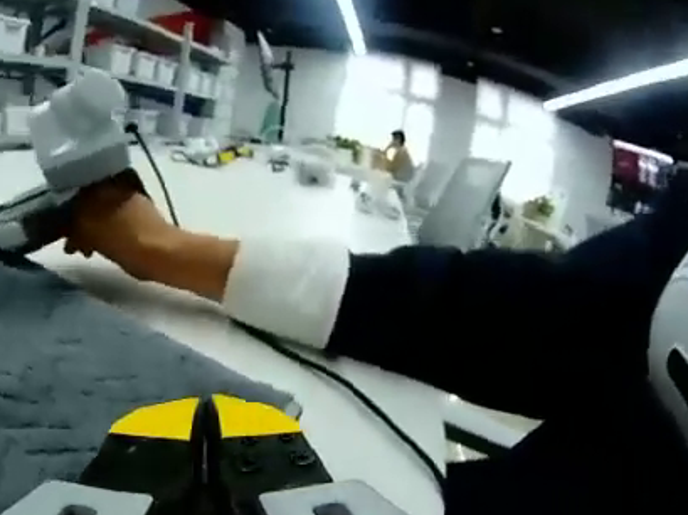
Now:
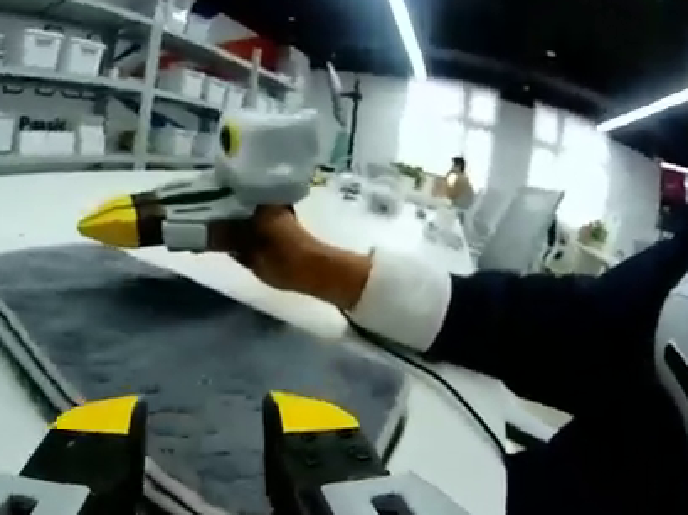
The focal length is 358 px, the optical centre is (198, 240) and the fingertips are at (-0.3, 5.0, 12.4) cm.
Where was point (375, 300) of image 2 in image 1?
[247, 291]
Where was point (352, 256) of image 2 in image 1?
[210, 242]
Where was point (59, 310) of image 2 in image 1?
out of view
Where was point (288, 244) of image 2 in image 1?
[124, 233]
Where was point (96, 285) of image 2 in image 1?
out of view
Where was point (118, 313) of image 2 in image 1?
out of view
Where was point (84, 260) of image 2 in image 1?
out of view
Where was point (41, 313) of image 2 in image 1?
out of view
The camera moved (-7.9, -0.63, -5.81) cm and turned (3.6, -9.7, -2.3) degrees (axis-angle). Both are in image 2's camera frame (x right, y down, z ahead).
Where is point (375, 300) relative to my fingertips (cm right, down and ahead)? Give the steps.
Same point in image 1: (247, 291)
Lens distortion: too large to triangulate
Depth by eye ≈ 28.8 cm
Right of the camera ≈ 15.8 cm
Down from the camera ≈ 5.3 cm
Offset = (right, down, depth) − fingertips = (15.8, 5.3, 28.8) − (-0.3, 5.0, 12.4) = (16.1, 0.3, 16.4) cm
Would the fingertips close on that exact spot? no
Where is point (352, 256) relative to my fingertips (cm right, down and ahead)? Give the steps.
Same point in image 1: (210, 242)
Lens distortion: too large to triangulate
Depth by eye ≈ 30.3 cm
Right of the camera ≈ 14.0 cm
Down from the camera ≈ 1.4 cm
Offset = (right, down, depth) − fingertips = (14.0, 1.4, 30.3) − (-0.3, 5.0, 12.4) = (14.3, -3.6, 17.9) cm
Would the fingertips close on that exact spot? no
